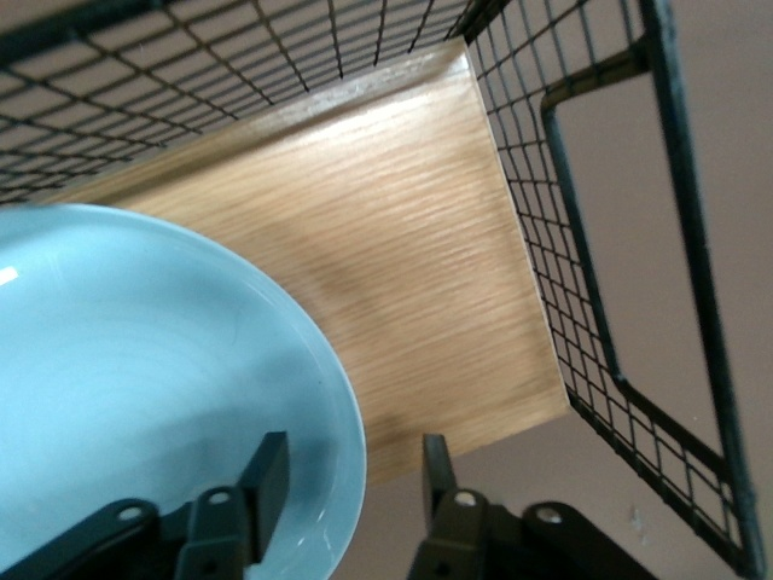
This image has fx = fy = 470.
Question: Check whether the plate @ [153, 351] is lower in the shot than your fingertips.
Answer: No.

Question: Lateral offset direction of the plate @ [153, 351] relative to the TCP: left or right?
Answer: Looks like left.

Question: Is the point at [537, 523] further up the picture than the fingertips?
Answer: No.

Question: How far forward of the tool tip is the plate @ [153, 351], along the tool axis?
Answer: 7 millimetres from the fingertips.

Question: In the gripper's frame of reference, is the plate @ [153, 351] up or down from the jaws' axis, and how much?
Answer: It's 38 millimetres up in the gripper's frame.

